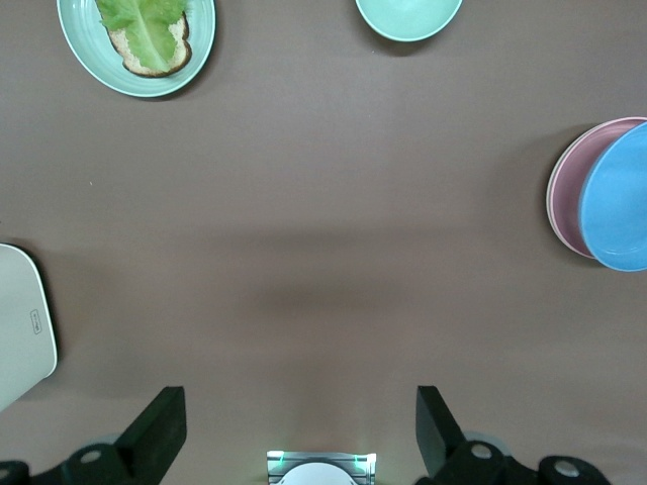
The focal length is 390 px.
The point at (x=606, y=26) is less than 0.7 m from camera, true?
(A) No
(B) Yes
B
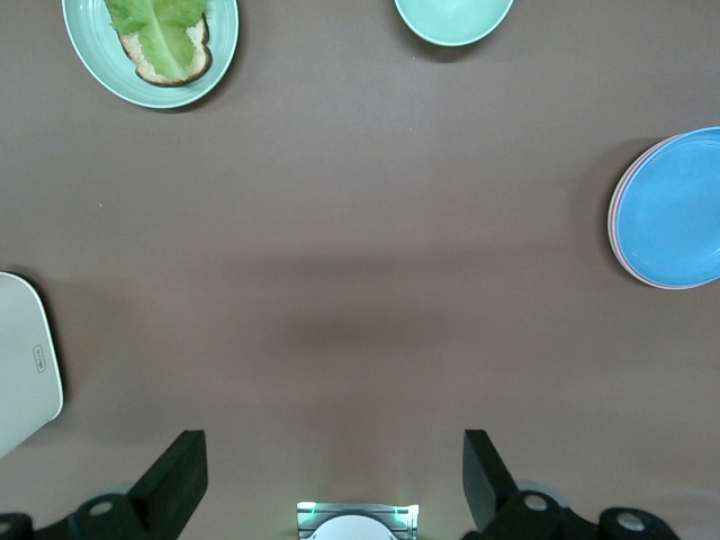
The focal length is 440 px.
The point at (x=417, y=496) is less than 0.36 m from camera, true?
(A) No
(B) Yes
A
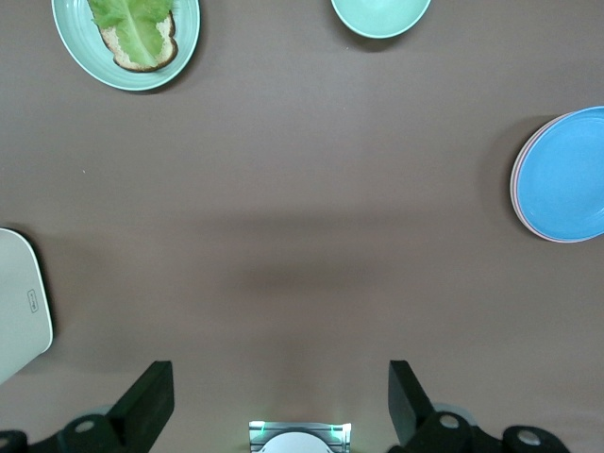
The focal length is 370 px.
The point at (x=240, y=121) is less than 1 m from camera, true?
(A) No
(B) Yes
B
